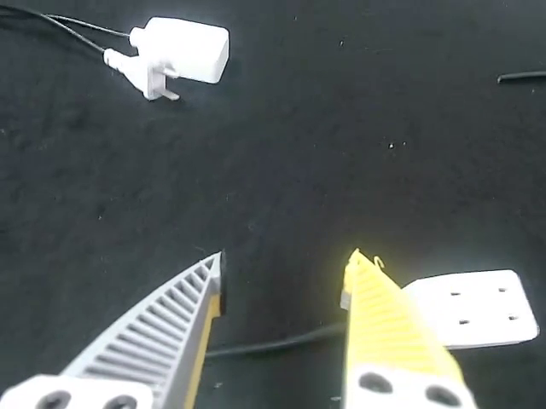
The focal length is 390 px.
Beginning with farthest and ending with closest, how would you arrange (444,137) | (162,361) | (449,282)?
1. (444,137)
2. (449,282)
3. (162,361)

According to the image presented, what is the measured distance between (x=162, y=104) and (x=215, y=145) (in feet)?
0.137

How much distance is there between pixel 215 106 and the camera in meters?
0.229

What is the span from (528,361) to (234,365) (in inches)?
5.20

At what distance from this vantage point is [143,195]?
7.76 inches

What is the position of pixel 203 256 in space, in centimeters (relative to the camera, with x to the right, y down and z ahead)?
(-2.8, 2.7, 18.5)

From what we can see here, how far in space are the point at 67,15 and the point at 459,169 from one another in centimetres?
26.3

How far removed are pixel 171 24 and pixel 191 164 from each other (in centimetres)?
8.9

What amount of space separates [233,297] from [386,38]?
21.0cm

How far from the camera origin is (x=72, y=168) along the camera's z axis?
0.201 metres

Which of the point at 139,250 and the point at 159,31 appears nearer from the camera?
the point at 139,250

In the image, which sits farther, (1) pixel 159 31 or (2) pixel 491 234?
(1) pixel 159 31

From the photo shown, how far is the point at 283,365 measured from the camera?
6.50 inches

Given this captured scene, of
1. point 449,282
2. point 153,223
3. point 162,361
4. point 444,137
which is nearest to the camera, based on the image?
point 162,361

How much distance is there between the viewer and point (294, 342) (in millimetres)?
170

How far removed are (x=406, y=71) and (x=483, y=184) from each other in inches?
3.58

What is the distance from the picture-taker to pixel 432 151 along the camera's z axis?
0.228 meters

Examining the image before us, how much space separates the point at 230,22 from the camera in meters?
0.265

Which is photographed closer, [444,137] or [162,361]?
[162,361]

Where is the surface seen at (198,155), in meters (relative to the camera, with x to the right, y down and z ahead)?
(-0.035, -0.023, 0.211)

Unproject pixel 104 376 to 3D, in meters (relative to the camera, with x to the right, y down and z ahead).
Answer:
(-0.030, 0.034, 0.075)

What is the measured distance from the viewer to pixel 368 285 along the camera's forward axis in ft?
0.344

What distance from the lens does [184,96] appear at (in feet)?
0.756
